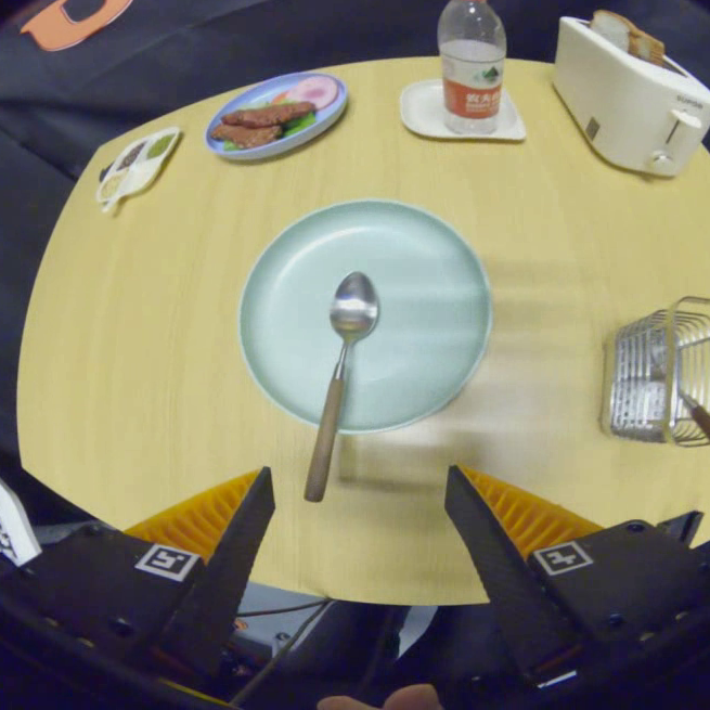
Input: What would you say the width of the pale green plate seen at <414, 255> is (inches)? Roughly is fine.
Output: Around 8 inches across.
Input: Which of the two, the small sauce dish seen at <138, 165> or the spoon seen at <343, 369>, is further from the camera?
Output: It would be the small sauce dish.
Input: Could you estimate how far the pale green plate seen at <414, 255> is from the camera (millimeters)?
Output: The camera is 282 millimeters from the pale green plate seen at <414, 255>.
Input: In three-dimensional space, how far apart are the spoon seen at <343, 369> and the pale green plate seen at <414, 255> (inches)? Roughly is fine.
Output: That's roughly 5 inches.
